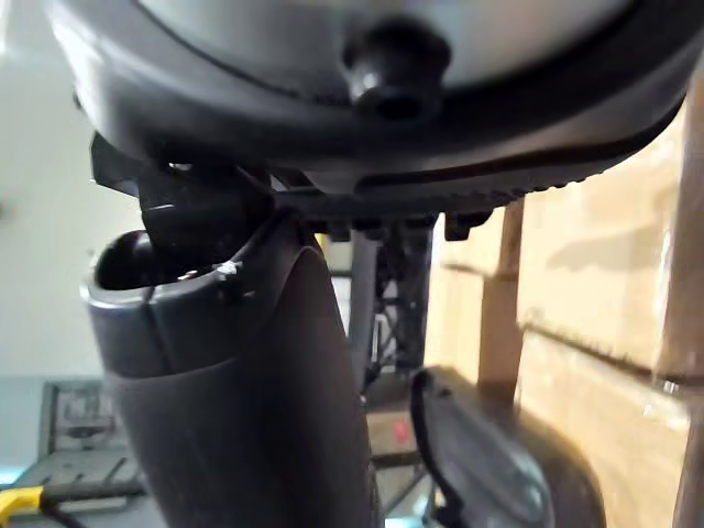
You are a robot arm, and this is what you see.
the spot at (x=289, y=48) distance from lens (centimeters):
4.6
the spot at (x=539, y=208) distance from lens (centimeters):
26.1
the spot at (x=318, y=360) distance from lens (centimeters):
7.4
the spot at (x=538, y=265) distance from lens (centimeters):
26.0
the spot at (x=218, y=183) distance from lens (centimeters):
6.3
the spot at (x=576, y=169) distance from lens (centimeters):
6.5
